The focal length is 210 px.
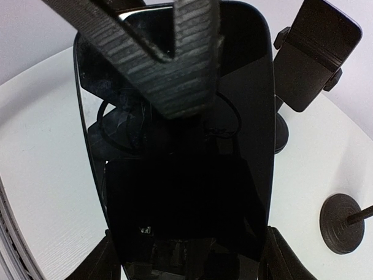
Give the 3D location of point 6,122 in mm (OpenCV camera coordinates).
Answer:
(-371, -36, 322)

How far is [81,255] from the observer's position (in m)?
0.23

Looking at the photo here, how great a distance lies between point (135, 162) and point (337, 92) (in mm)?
608

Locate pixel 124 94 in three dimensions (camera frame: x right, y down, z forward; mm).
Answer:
(-22, -17, 73)

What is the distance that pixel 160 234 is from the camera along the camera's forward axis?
0.09 m

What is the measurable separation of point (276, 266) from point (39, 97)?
1.570 ft

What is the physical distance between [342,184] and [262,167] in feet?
1.28

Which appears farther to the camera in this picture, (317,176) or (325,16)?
(317,176)

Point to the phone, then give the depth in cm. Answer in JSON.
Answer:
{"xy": [185, 176], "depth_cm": 8.1}

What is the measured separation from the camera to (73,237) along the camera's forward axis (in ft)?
0.78

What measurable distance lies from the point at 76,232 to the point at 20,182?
13.6cm

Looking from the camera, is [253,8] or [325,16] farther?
[325,16]

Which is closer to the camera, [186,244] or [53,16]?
[186,244]

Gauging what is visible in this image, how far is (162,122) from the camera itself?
0.08 meters

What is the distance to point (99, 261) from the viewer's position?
6.7 centimetres

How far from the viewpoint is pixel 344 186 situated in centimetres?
33.5

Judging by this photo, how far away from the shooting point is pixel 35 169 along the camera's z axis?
28.2 centimetres

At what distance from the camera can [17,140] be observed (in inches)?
12.03
